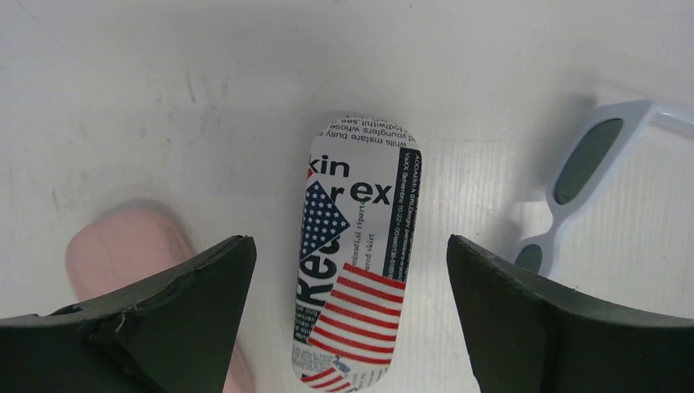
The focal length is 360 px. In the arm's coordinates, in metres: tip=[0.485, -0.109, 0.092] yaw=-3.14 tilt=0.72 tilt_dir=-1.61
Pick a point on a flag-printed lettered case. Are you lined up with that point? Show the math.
Flag-printed lettered case: pixel (365, 160)
Where the gripper would land if lowered straight down: (347, 225)
Offset right in the picture ≈ 0.009 m
Offset up in the picture ≈ 0.033 m
Picture right, in the arm's axes = (cos(yaw), sin(yaw)) = (cos(-3.14), sin(-3.14)) = (-1.000, -0.002)
Picture up, in the arm's axes = (-sin(yaw), cos(yaw)) = (0.002, -1.000)
Move = offset right · picture right + offset up · picture up = 0.009 · (-1.000, -0.002) + 0.033 · (0.002, -1.000) = (-0.009, -0.033) m
Goal = tip + move = (0.485, -0.109) + (-0.009, -0.033) = (0.476, -0.142) m
Distance to move = √((-0.009)² + (-0.033)²) = 0.034 m
Lined up (within 0.02 m)? 0.034 ≥ 0.02, so no
